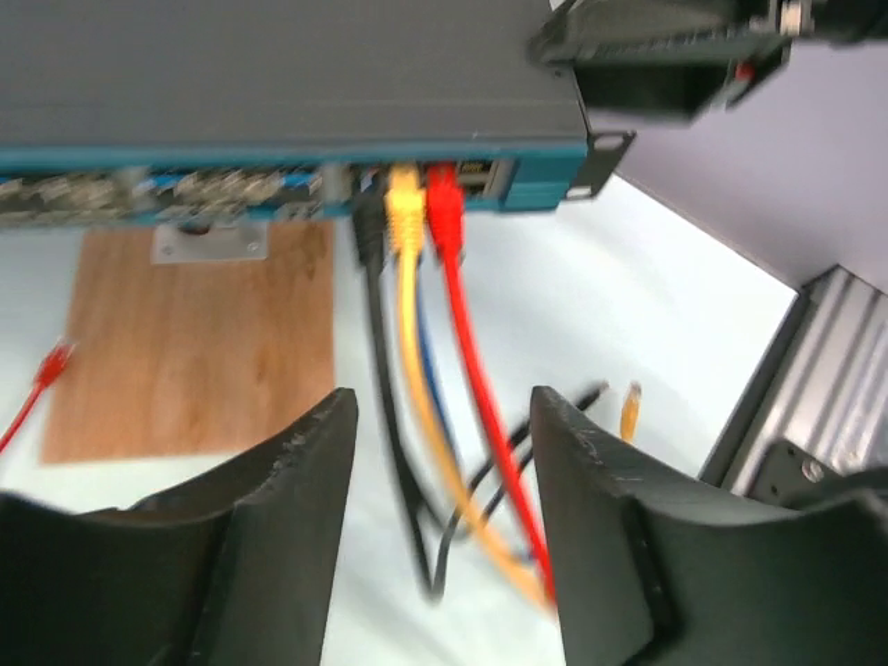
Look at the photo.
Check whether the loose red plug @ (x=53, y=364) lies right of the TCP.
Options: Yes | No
No
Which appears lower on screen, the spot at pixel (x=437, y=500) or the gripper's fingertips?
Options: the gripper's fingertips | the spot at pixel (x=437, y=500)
the spot at pixel (x=437, y=500)
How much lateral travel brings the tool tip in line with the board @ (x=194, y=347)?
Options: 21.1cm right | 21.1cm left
21.1cm left
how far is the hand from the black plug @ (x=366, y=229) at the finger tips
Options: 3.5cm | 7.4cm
7.4cm
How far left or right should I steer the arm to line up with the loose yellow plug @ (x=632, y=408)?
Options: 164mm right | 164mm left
164mm right
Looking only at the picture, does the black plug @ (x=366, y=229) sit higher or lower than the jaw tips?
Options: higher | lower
higher
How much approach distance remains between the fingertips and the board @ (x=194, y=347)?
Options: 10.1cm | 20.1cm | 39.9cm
20.1cm
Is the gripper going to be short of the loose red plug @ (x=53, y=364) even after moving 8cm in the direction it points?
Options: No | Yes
Yes
